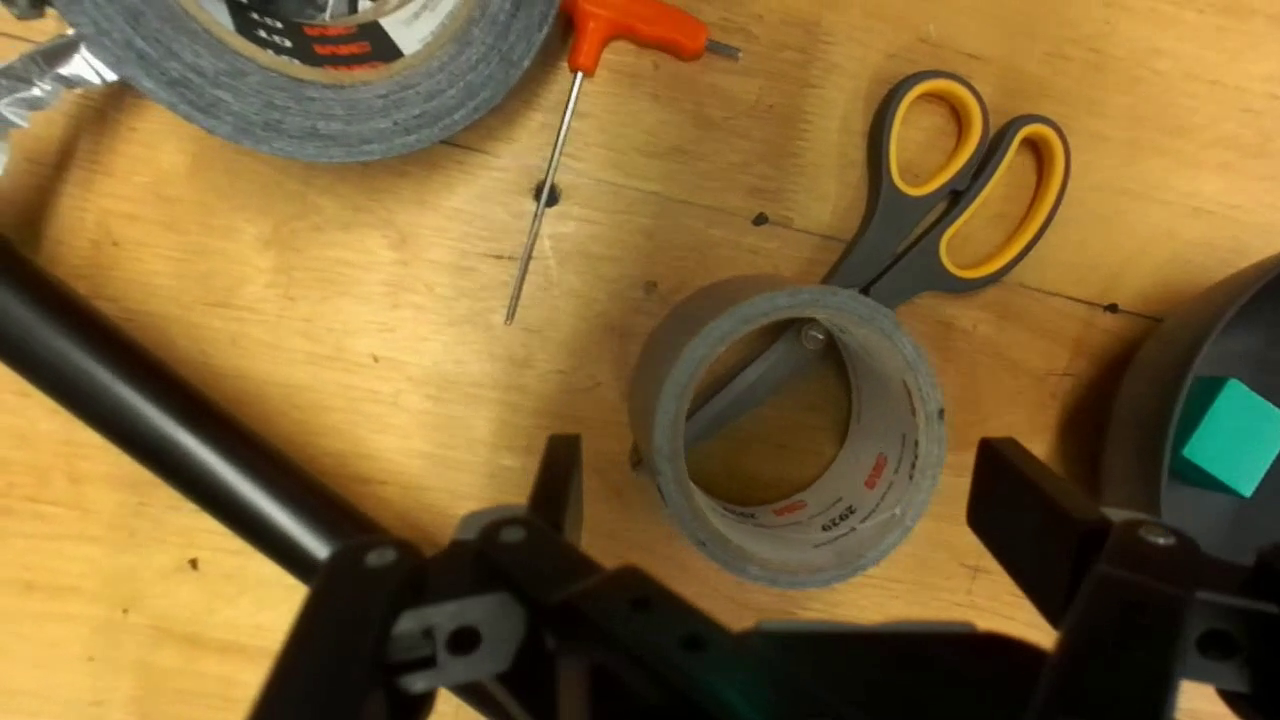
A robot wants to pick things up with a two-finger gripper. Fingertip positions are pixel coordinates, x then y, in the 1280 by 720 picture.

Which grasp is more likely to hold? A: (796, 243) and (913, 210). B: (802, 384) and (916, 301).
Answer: B

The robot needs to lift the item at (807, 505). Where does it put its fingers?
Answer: [[744, 485], [864, 278]]

